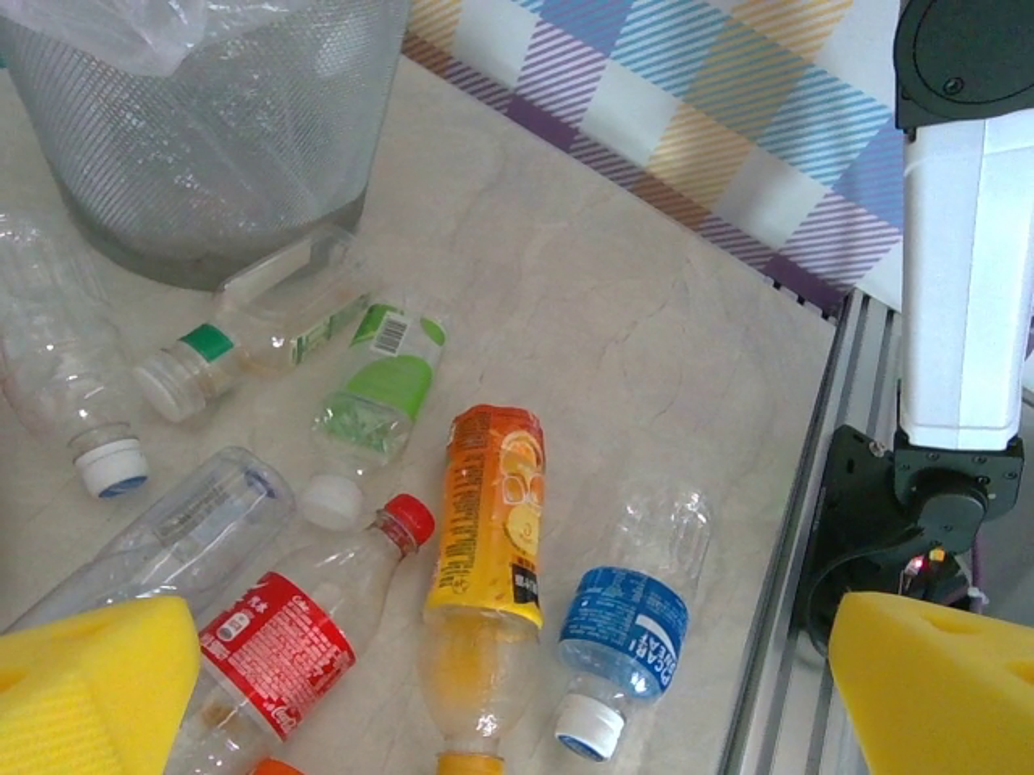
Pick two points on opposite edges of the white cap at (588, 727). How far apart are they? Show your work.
Real span ~ 3.1 cm
Endpoints: (560, 716), (618, 739)
Span in the image = sqrt((618 - 560)**2 + (739 - 716)**2) = 62 px
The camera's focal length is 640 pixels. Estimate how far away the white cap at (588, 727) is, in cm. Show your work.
Distance = focal length * real span / span in the image = 640 * 3.1 / 62 = 32.0 cm
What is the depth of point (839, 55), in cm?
56.0
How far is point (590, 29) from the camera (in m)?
0.647
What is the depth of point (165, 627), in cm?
8.5
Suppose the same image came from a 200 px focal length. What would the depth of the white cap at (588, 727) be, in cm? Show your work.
Distance = focal length * real span / span in the image = 200 * 3.1 / 62 = 10.0 cm
